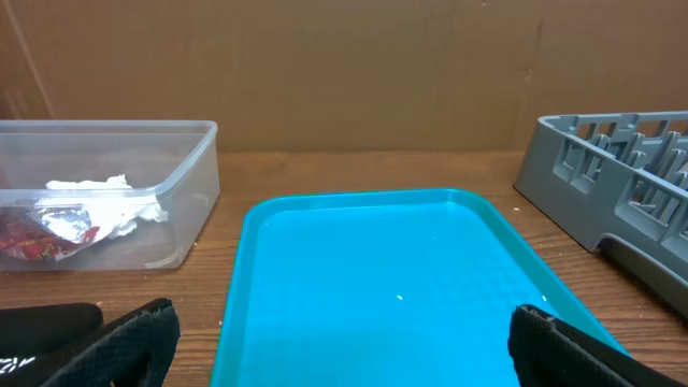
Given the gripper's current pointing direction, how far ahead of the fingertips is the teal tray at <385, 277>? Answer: 20.3 cm
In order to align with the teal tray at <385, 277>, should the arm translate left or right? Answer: right
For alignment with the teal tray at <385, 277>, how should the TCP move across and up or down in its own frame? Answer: 4.0 cm right, then 15.3 cm down
